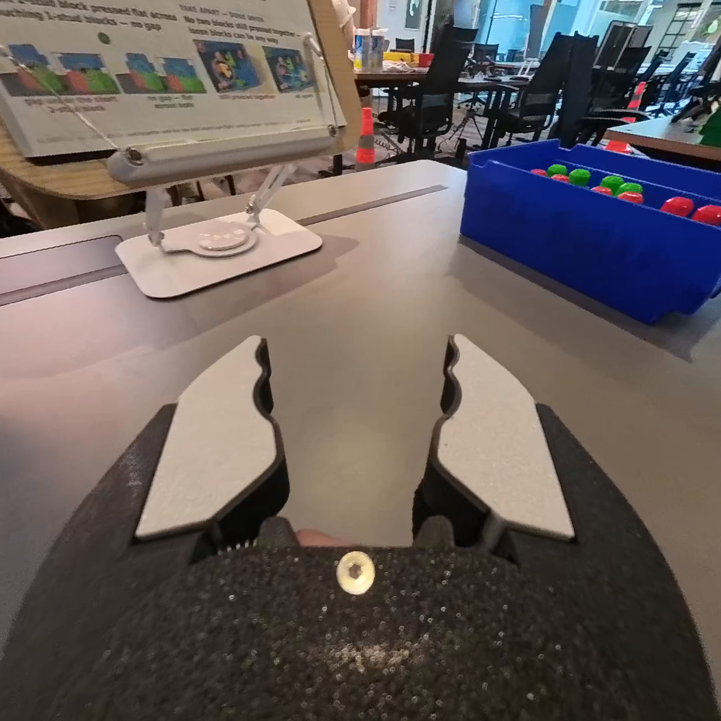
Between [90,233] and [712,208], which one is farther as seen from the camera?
[90,233]

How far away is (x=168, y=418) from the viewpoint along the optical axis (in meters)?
0.08

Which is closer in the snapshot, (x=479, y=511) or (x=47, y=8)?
(x=479, y=511)

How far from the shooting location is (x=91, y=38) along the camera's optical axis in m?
0.21

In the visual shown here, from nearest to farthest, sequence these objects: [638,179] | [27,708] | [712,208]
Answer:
1. [27,708]
2. [712,208]
3. [638,179]

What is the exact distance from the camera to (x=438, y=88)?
2424 millimetres

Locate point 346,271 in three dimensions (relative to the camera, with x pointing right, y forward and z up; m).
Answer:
(-0.018, 0.380, 0.111)

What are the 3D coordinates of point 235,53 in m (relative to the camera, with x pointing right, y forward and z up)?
(-0.110, 0.268, 0.269)

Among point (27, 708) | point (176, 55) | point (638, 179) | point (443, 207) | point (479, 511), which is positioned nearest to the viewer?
point (27, 708)

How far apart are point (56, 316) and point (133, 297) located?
6.6 centimetres

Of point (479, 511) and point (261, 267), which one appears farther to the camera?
point (261, 267)

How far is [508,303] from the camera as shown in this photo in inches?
13.51

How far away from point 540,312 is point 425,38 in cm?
615.9

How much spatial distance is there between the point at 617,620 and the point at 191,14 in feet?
1.35

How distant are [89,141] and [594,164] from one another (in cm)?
60.0

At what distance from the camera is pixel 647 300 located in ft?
1.01

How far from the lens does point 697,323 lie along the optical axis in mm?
332

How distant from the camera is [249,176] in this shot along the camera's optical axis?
2883mm

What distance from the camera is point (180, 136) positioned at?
0.815 feet

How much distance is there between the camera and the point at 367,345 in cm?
28.8

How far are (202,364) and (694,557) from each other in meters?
0.35

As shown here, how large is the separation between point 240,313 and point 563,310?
1.140 feet

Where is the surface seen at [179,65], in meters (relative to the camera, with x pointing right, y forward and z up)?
(-0.144, 0.242, 0.235)
